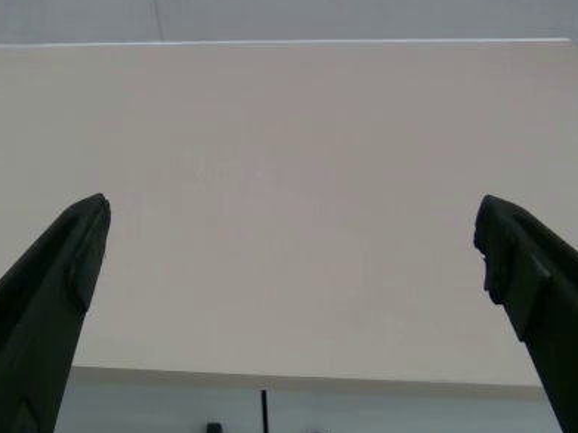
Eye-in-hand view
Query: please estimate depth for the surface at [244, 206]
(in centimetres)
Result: 45.0
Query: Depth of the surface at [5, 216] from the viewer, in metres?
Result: 0.437
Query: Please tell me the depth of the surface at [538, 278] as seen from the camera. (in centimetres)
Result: 9.5
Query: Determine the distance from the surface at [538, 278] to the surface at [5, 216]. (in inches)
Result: 18.3
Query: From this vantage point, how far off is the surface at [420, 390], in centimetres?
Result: 32.8
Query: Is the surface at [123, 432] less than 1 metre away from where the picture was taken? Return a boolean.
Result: true
